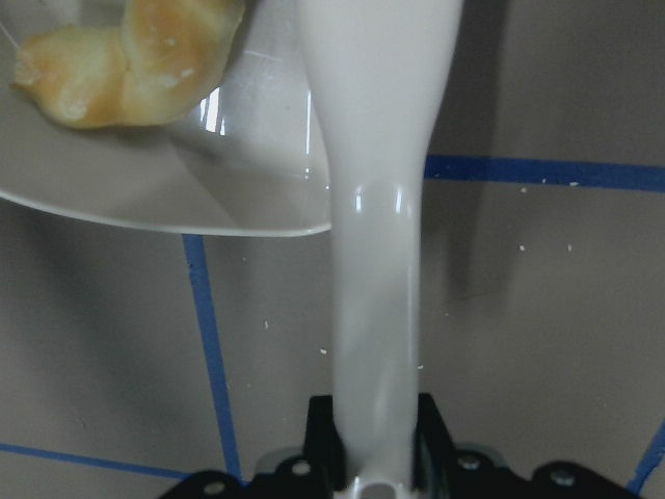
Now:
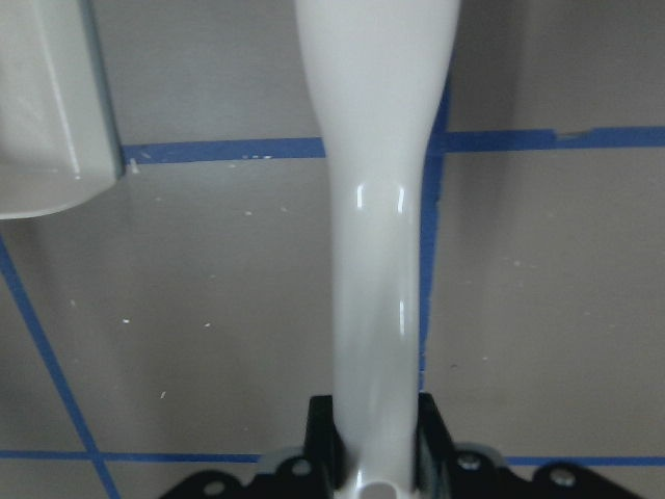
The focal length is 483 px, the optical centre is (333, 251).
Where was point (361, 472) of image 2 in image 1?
moved
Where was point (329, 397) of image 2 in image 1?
on the gripper
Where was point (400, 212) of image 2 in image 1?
moved
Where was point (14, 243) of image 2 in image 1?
[216, 253]
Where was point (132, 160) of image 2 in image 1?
hidden
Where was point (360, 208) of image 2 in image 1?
moved
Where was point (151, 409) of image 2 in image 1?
hidden
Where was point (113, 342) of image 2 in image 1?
[298, 372]
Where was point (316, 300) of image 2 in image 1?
[566, 356]
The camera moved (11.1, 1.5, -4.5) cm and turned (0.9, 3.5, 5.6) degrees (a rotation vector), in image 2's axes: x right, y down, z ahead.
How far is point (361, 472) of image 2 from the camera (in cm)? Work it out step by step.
Same point in image 1: it moved, so can't triangulate
Depth ≈ 13.1 cm
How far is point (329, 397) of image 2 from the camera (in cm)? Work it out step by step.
Same point in image 1: it moves with the camera, so can't triangulate
Depth ≈ 15.6 cm
